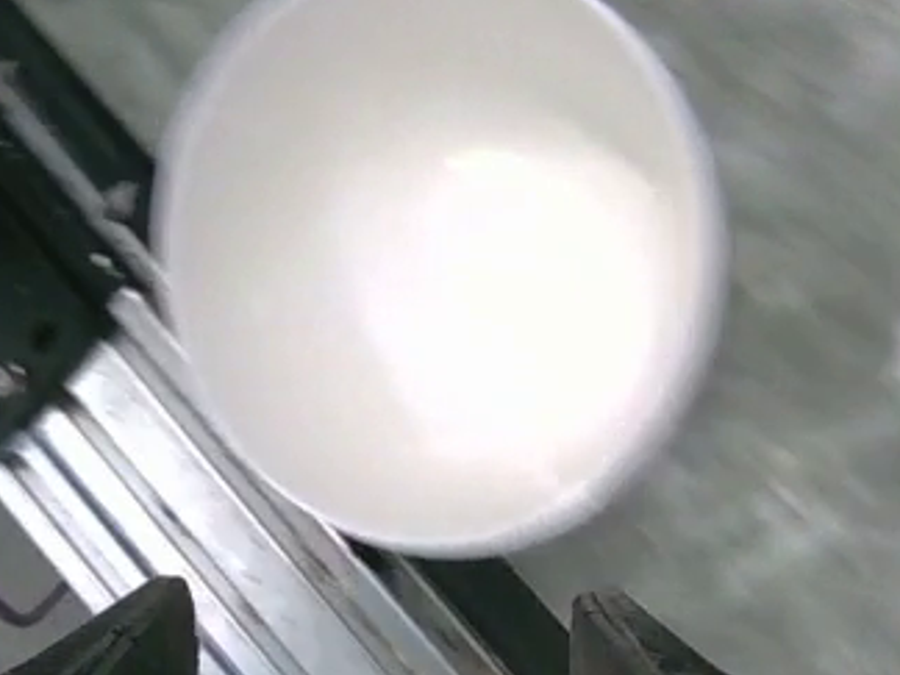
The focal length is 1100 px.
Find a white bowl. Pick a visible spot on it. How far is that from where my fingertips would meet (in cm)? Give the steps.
Where the fingertips would meet: pixel (401, 596), depth ≈ 14.9 cm
White bowl: pixel (443, 245), depth ≈ 24.9 cm
Ahead = object depth - fingertip depth = 24.9 - 14.9 = 10.0 cm
Right of the fingertips ≈ 0.7 cm
Down from the fingertips ≈ -6.9 cm
Total distance = sqrt(ahead^2 + right^2 + down^2) = sqrt(10.0^2 + 0.7^2 + (-6.9)^2) = 12.2 cm
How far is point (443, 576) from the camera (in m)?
0.308
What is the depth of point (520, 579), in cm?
29.6
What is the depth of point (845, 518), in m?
0.260
